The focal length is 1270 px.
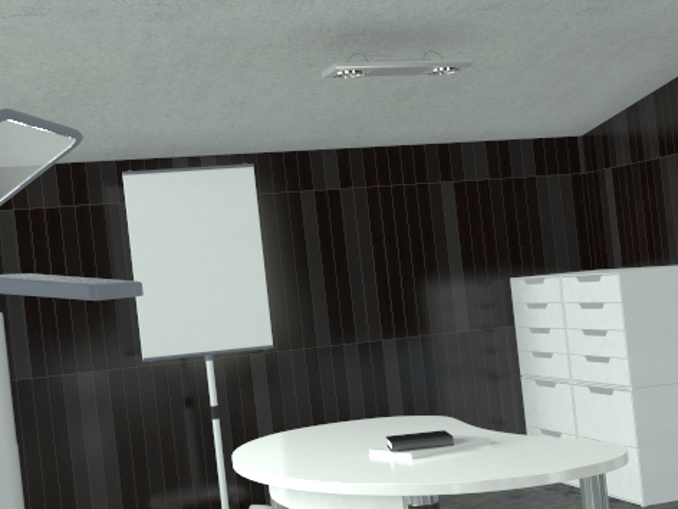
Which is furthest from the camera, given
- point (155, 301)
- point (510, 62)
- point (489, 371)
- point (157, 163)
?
point (489, 371)

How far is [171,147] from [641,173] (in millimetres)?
2585

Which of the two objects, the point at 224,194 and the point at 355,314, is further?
the point at 355,314

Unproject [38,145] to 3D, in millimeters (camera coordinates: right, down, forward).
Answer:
(-334, -120, 1441)

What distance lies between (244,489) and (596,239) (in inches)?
101

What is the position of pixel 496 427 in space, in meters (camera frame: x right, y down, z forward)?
(0.92, 1.02, 7.43)

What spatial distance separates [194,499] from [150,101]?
7.41ft

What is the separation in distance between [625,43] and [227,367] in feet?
8.97

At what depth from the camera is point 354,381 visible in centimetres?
718

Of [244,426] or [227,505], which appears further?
[244,426]

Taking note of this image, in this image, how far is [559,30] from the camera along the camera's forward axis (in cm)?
563

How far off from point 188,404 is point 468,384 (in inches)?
64.3

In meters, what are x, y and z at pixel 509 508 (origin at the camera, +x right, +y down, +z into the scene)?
(0.88, 1.31, 6.53)

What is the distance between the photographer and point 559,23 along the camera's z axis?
553 cm

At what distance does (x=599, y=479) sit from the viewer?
3459 millimetres

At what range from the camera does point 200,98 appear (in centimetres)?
595

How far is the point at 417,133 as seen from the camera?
23.3ft

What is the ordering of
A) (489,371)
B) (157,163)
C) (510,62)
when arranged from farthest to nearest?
1. (489,371)
2. (157,163)
3. (510,62)

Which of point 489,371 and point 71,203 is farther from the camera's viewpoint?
point 489,371

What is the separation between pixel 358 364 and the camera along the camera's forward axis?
23.6 ft

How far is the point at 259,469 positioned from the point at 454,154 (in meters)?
4.00

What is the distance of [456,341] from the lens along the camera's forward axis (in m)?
7.37

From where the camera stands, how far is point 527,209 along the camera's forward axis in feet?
24.7
